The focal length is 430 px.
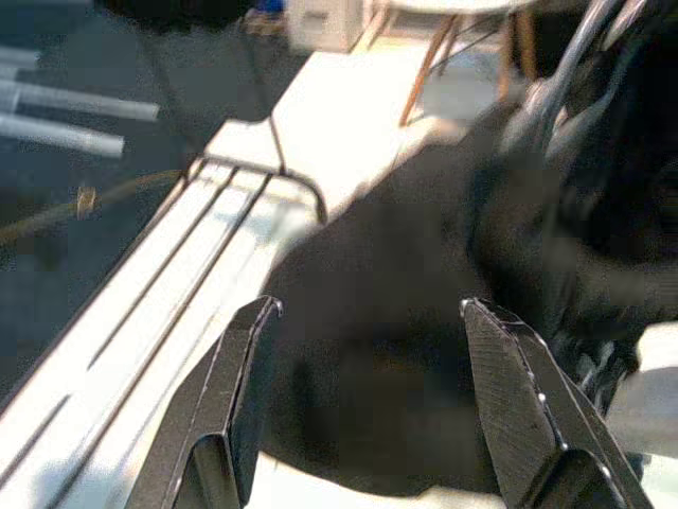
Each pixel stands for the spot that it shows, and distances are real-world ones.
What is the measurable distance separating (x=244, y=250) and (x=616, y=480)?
3.467 feet

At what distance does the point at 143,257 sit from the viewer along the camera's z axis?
3.460 ft

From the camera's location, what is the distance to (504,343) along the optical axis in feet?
0.286

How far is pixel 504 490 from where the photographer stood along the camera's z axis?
84mm

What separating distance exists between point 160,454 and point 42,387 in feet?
3.476

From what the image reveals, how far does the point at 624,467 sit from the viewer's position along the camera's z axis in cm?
6.3

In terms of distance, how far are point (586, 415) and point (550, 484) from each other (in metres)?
0.013

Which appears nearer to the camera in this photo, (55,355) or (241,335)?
(241,335)

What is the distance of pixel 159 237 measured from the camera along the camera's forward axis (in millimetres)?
1089

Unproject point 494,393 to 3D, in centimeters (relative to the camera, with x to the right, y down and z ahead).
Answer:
(3.1, 2.9, 8.9)

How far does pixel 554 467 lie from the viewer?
68mm

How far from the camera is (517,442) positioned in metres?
0.079

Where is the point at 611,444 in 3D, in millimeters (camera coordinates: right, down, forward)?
(42, 30, 66)

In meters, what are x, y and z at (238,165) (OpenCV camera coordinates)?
(-0.265, -0.221, 1.091)

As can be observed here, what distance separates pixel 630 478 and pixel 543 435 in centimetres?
1.2

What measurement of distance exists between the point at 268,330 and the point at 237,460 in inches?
1.04

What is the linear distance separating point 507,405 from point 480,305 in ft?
0.084

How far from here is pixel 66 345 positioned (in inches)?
37.02

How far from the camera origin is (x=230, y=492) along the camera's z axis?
0.230ft

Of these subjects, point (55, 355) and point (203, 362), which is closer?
point (203, 362)
